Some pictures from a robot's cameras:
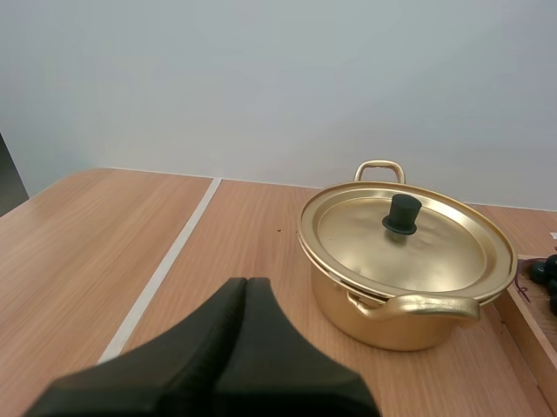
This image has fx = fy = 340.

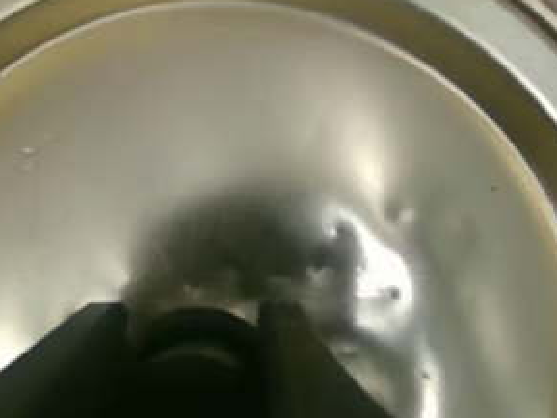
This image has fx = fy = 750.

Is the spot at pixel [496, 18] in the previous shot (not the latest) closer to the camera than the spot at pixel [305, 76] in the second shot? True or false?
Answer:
false
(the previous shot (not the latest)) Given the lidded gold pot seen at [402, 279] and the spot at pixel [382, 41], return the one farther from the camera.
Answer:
the spot at pixel [382, 41]
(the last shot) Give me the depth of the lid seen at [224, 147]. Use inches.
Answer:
5.5 inches
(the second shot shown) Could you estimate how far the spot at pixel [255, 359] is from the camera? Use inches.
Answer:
4.6 inches
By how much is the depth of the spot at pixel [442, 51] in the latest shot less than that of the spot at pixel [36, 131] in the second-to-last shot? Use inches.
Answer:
14.5 inches
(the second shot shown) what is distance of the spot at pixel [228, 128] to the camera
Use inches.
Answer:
5.5 inches
